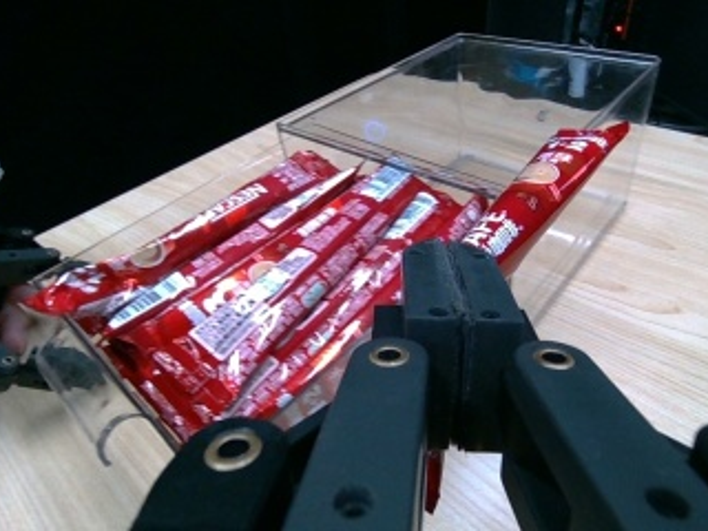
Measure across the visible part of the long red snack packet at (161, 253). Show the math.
True size: about 14.5 cm
Edge pixels: (48, 313), (331, 166)
Apparent size = sqrt((331 - 48)^2 + (313 - 166)^2) = 319 px
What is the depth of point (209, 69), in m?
1.10
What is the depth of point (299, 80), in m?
1.32
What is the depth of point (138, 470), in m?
0.24
